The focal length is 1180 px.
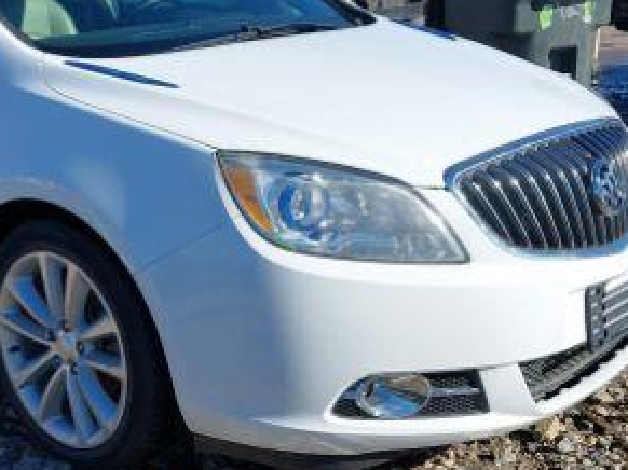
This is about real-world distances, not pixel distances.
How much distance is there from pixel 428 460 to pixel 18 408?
121 centimetres

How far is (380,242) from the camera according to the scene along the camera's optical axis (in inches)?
111

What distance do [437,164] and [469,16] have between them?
12.6 ft

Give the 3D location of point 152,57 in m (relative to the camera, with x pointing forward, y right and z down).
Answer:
(3.36, -0.46, -0.51)

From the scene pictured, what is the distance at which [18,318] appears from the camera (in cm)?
335

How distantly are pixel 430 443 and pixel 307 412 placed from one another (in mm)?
333

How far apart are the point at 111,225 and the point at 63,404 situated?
0.70 metres

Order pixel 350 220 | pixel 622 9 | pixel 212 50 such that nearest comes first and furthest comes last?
1. pixel 350 220
2. pixel 212 50
3. pixel 622 9

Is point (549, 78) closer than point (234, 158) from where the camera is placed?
No

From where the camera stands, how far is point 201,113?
9.75 ft

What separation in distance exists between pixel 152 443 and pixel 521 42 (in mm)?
4068

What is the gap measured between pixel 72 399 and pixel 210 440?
20.2 inches

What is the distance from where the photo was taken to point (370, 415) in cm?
290

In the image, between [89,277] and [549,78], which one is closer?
[89,277]

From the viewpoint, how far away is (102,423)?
319 centimetres

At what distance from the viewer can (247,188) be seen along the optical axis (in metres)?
2.81

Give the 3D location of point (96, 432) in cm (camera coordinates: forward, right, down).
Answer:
(324, -61, 55)

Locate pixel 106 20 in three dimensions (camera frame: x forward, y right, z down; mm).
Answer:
(3671, -650, -676)

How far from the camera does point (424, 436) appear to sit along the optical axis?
2.93 meters

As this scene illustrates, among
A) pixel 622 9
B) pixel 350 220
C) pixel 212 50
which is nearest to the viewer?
pixel 350 220

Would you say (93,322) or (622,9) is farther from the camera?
(622,9)

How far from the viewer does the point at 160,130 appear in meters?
2.92

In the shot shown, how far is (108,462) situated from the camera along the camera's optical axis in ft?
10.6
